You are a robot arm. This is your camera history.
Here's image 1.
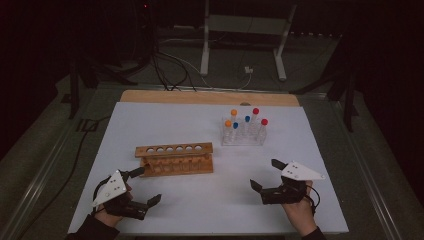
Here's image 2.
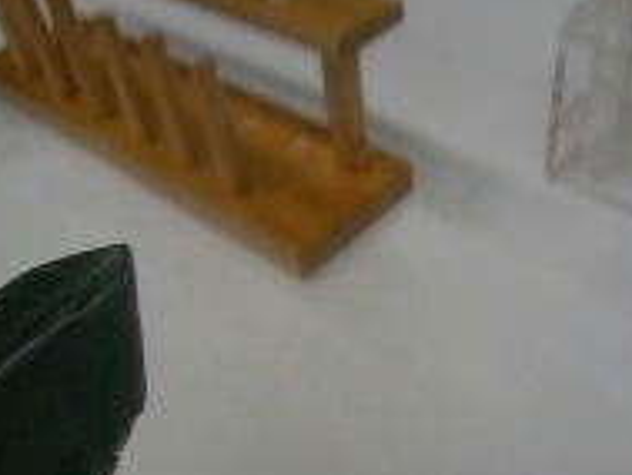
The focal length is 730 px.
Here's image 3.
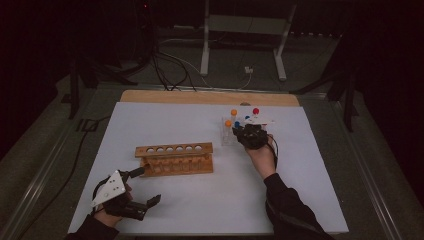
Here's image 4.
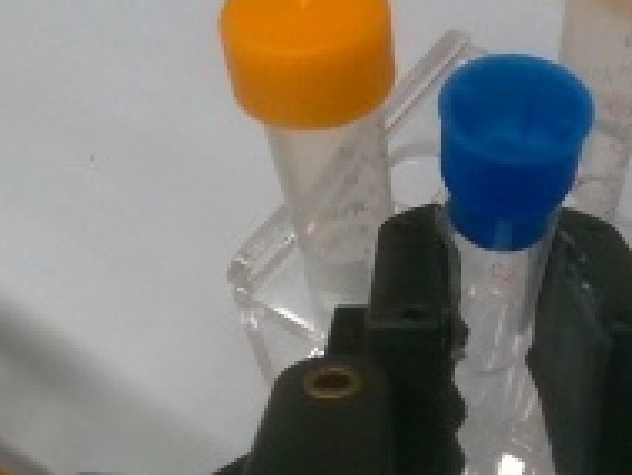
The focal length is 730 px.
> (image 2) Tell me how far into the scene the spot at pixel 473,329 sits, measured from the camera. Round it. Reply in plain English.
The spot at pixel 473,329 sits about 25 cm away.
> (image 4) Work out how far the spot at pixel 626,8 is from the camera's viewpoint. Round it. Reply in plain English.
Depth: 11 cm.
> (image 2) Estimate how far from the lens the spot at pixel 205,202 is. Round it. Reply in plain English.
About 30 cm from the camera.
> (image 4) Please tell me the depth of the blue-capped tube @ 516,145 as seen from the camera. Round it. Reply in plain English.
Close to 7 cm.
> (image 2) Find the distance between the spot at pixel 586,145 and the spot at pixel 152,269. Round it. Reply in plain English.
About 18 cm, straight-line.
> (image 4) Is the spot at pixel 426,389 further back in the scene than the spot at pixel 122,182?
No
